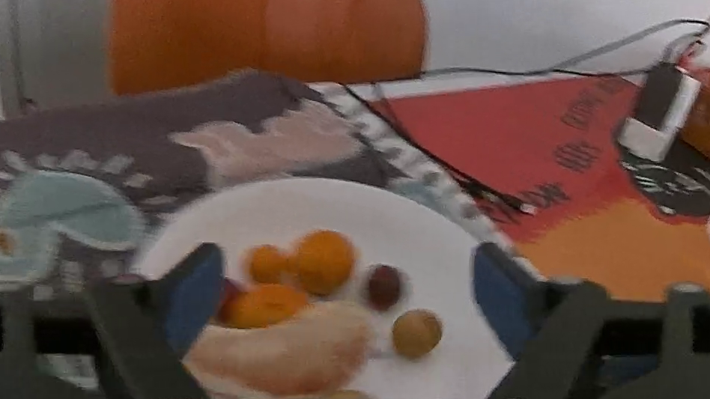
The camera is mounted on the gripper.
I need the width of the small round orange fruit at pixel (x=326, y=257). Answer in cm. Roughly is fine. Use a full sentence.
The breadth of the small round orange fruit at pixel (x=326, y=257) is about 4 cm.
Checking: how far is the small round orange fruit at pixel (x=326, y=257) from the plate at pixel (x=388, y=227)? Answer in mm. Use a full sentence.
The segment joining the small round orange fruit at pixel (x=326, y=257) and the plate at pixel (x=388, y=227) has a length of 56 mm.
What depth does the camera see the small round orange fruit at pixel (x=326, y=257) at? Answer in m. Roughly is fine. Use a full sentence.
The range from the camera to the small round orange fruit at pixel (x=326, y=257) is 0.30 m.
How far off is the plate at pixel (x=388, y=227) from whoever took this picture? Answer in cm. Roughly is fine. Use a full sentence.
The estimated depth of the plate at pixel (x=388, y=227) from the camera is 34 cm.
